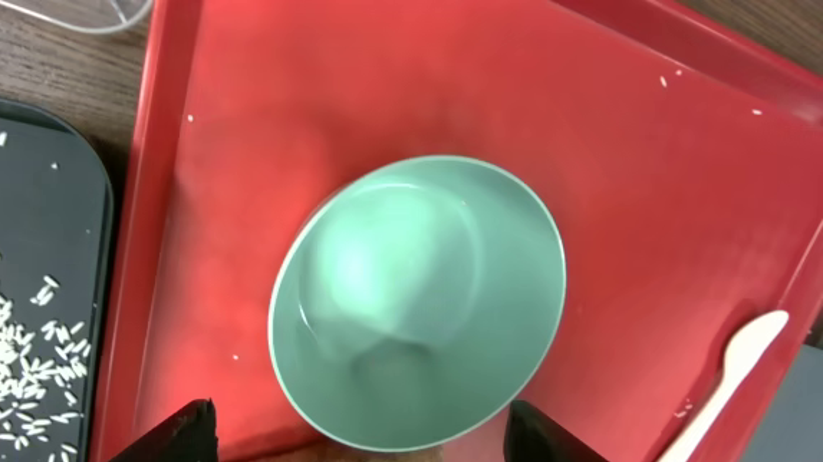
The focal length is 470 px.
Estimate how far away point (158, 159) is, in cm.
16.8
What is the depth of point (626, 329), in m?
0.273
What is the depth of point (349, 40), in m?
0.180
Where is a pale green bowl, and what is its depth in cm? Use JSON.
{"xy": [418, 296], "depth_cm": 22.2}
